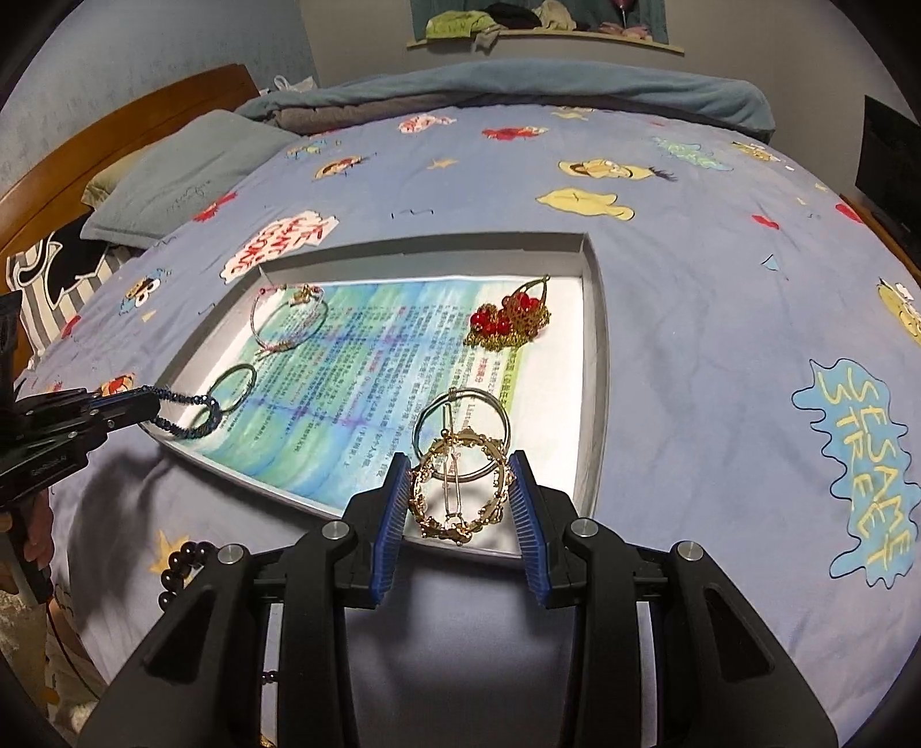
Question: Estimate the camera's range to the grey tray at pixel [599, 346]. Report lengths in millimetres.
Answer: About 151 mm.

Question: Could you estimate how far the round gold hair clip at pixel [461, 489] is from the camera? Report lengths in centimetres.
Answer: I'd say 14.1 cm.

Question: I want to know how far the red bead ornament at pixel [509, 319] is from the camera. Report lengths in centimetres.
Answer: Maybe 20.5 cm.

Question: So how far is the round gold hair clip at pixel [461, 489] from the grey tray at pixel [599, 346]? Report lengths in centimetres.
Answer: approx 8.8 cm

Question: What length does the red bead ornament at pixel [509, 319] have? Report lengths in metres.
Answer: Probably 0.055 m.

